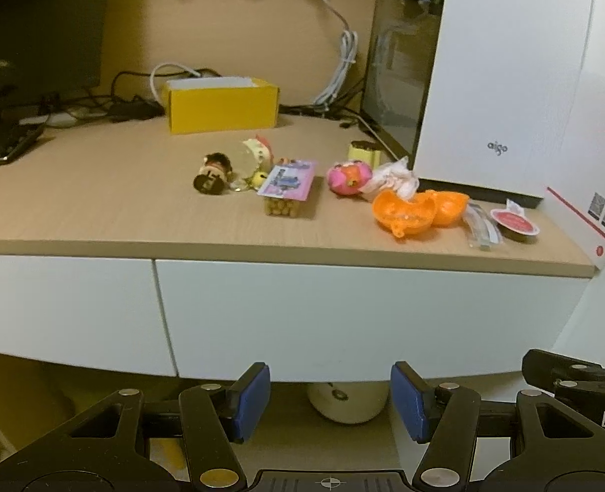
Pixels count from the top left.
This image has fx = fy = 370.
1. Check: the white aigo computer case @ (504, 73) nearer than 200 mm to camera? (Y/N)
N
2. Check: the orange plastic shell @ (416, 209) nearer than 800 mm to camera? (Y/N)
Y
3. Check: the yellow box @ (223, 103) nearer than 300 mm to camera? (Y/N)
N
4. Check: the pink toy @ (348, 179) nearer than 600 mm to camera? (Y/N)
Y
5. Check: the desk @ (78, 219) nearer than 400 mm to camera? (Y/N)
Y
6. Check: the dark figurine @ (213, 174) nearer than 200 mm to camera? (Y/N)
N
